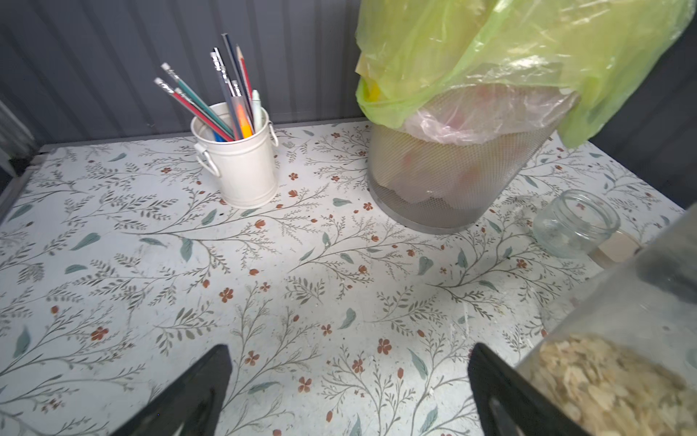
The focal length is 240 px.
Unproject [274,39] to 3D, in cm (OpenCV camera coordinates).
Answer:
(-13.4, -30.3, 44.3)

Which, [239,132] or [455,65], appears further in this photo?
[239,132]

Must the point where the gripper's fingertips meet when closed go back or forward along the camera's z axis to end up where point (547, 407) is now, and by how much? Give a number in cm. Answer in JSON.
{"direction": "back", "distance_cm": 3.1}

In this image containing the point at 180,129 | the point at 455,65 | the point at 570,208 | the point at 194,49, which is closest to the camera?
the point at 455,65

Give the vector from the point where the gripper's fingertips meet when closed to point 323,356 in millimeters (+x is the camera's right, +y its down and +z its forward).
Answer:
(-28, 92, 173)

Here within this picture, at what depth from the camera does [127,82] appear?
1.382 feet

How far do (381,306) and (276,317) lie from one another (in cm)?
12.8

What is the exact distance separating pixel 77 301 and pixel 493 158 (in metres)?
0.497

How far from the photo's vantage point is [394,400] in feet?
0.820

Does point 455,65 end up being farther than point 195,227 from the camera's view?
No

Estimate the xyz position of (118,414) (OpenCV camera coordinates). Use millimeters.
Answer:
(-213, 170, 225)

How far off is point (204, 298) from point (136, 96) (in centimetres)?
39.0

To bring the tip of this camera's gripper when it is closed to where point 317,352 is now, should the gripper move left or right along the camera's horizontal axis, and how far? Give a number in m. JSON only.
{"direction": "left", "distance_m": 0.035}

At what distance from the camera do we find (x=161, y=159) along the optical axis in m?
0.430

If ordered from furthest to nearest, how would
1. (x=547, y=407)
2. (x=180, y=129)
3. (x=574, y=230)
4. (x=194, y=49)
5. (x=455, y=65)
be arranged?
1. (x=180, y=129)
2. (x=194, y=49)
3. (x=574, y=230)
4. (x=455, y=65)
5. (x=547, y=407)

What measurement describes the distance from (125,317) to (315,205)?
26.5 centimetres

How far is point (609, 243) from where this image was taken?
382 millimetres

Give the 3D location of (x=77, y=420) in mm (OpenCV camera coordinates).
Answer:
(-245, 172, 220)

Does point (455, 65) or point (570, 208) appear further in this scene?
point (570, 208)

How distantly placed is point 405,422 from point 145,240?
0.382 m

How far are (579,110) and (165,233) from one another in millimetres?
492

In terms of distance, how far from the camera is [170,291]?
29.6cm

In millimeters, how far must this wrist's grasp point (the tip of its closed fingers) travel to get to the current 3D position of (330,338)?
202

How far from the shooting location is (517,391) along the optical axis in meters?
0.070

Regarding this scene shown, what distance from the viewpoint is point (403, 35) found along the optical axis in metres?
0.198

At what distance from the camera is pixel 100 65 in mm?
395

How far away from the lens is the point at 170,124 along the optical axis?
0.490m
